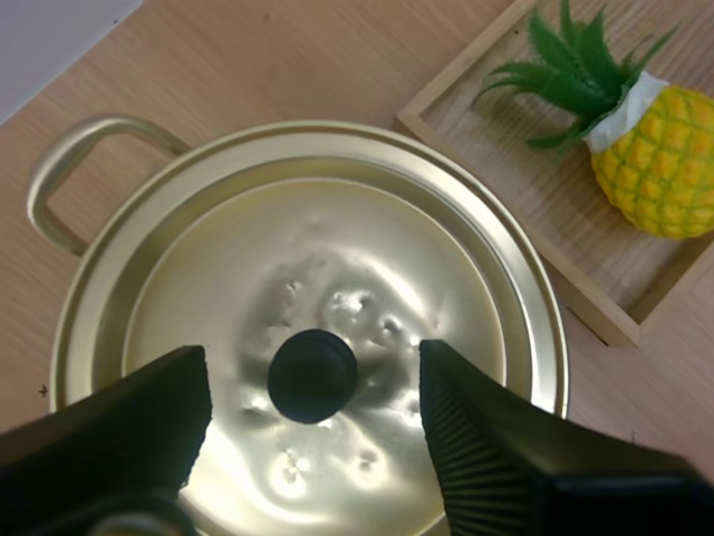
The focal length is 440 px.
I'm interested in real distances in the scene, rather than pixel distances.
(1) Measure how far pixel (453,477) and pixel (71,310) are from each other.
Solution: Approximately 4.9 inches
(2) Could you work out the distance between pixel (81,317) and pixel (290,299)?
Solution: Approximately 2.6 inches
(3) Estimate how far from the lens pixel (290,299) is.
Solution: Approximately 5.6 inches
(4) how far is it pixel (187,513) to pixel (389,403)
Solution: Approximately 2.9 inches
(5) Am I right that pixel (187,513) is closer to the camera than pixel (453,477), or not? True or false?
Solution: False
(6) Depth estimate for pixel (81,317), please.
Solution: Approximately 5.4 inches
